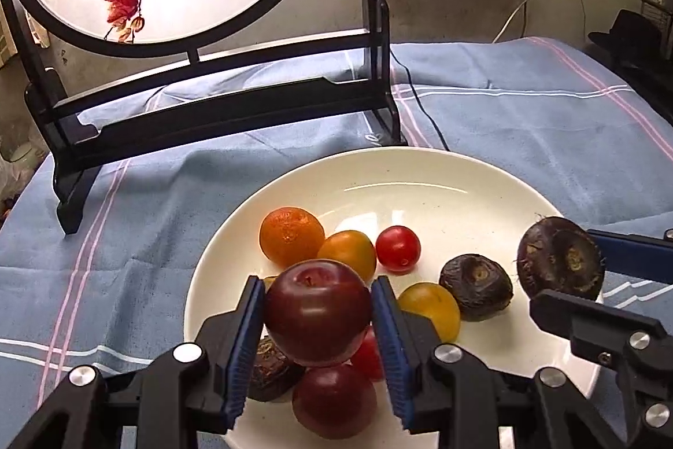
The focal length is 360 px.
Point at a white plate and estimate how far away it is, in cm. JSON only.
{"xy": [466, 188], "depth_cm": 26.0}
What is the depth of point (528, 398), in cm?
6.2
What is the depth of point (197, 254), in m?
0.267
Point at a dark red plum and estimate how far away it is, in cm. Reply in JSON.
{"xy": [317, 313], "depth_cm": 10.6}
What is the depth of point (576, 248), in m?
0.114
